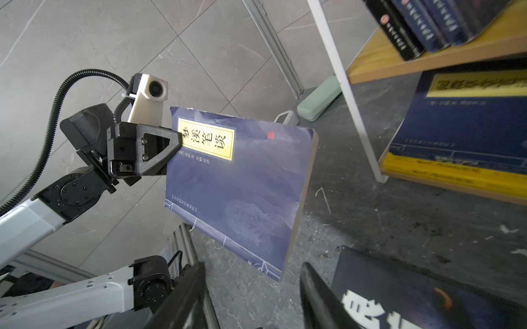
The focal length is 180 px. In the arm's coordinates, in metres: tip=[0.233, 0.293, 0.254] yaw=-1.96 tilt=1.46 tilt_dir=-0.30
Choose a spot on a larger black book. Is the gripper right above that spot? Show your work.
Larger black book: pixel (392, 23)
Where the gripper would land: below the image
Error right in the image ≈ 0.157 m
Error up in the image ≈ 0.147 m
Image right, in the arm's axes = (cos(yaw), sin(yaw)) = (cos(-1.96), sin(-1.96)) = (-0.379, -0.925)
Image up, in the arm's axes = (-sin(yaw), cos(yaw)) = (0.925, -0.379)
Move = error right · image right + error up · image up = 0.157 · (-0.379, -0.925) + 0.147 · (0.925, -0.379) = (0.076, -0.201) m
Goal = tip + move = (0.233, 0.293) + (0.076, -0.201) = (0.309, 0.092) m
Length of the move = √(0.076² + (-0.201)²) = 0.215 m
Lined up (within 0.02 m)? 0.215 ≥ 0.02, so no
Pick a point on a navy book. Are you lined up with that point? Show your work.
Navy book: pixel (464, 125)
Where the gripper would land: below the image
Error right in the image ≈ 0.214 m
Error up in the image ≈ 0.159 m
Image right, in the arm's axes = (cos(yaw), sin(yaw)) = (cos(-1.96), sin(-1.96)) = (-0.379, -0.925)
Image up, in the arm's axes = (-sin(yaw), cos(yaw)) = (0.925, -0.379)
Move = error right · image right + error up · image up = 0.214 · (-0.379, -0.925) + 0.159 · (0.925, -0.379) = (0.066, -0.258) m
Goal = tip + move = (0.233, 0.293) + (0.066, -0.258) = (0.299, 0.035) m
Length of the move = √(0.066² + (-0.258)²) = 0.266 m
Lined up (within 0.02 m)? 0.266 ≥ 0.02, so no
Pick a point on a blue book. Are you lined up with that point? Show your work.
Blue book: pixel (238, 169)
Where the gripper would land: below the image
Error right in the image ≈ -0.018 m
Error up in the image ≈ 0.103 m
Image right, in the arm's axes = (cos(yaw), sin(yaw)) = (cos(-1.96), sin(-1.96)) = (-0.379, -0.925)
Image up, in the arm's axes = (-sin(yaw), cos(yaw)) = (0.925, -0.379)
Move = error right · image right + error up · image up = -0.018 · (-0.379, -0.925) + 0.103 · (0.925, -0.379) = (0.102, -0.022) m
Goal = tip + move = (0.233, 0.293) + (0.102, -0.022) = (0.335, 0.271) m
Length of the move = √(0.102² + (-0.022)²) = 0.104 m
Lined up (within 0.02 m)? 0.104 ≥ 0.02, so no
